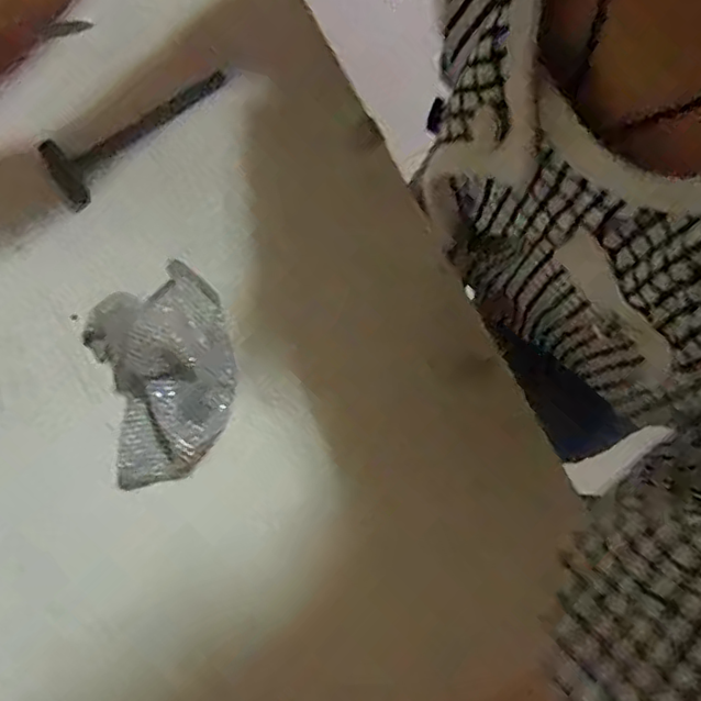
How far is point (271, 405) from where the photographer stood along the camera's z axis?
45.1 centimetres

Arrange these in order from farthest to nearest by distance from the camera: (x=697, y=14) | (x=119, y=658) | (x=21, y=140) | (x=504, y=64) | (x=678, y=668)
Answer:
(x=21, y=140) > (x=119, y=658) > (x=504, y=64) > (x=678, y=668) > (x=697, y=14)

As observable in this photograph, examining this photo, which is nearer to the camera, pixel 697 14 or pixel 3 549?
pixel 697 14

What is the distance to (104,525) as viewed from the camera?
0.418 meters

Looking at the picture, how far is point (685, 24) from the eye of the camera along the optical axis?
19.0cm

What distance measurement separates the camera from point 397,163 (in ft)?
1.558

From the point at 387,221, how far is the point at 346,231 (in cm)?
3.0

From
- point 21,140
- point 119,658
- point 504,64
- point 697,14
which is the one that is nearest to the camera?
point 697,14

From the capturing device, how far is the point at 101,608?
406 mm

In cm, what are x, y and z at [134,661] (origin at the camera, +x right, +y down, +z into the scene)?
(-13.1, 18.9, 40.0)

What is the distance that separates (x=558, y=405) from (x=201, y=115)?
313mm

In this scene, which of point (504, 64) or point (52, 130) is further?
point (52, 130)

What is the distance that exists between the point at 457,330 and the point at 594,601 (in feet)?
0.806

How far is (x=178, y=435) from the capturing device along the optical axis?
401mm

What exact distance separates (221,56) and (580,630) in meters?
0.428

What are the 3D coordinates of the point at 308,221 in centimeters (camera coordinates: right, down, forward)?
(-3.0, -9.0, 46.0)

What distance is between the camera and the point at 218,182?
0.460 meters

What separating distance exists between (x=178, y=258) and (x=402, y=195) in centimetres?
16.4

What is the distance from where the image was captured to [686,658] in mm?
205

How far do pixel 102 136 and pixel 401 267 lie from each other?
22.6 cm

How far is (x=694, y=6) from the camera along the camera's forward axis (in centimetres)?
18.6

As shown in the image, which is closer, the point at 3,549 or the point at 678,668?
the point at 678,668

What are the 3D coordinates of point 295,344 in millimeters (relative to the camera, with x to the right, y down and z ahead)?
(-39, -4, 458)
